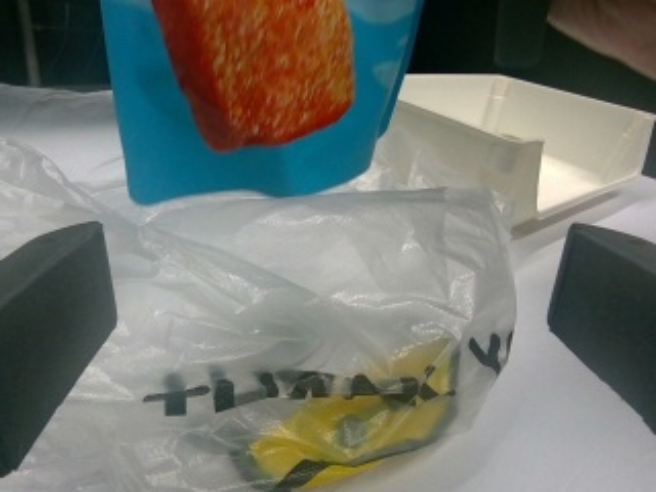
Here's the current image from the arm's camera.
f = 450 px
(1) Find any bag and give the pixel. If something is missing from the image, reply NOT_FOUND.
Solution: (x=277, y=339)
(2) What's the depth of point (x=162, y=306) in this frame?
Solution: around 13.1 cm
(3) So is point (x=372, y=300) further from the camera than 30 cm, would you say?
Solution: no
